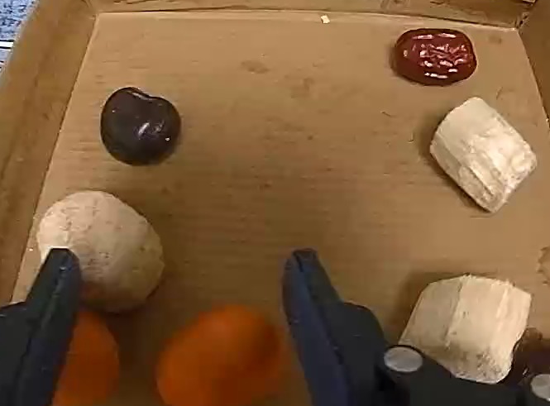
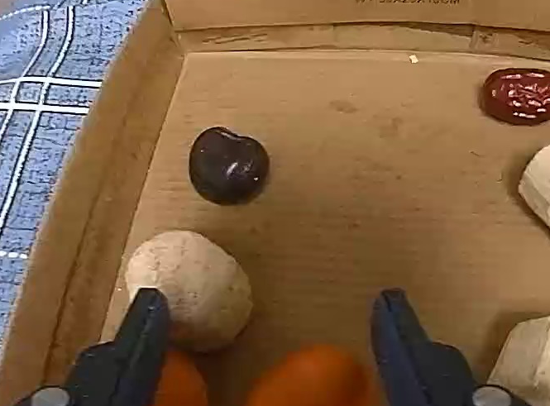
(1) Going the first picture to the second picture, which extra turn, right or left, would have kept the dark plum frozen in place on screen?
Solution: right
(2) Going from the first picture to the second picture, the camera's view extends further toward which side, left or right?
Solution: left
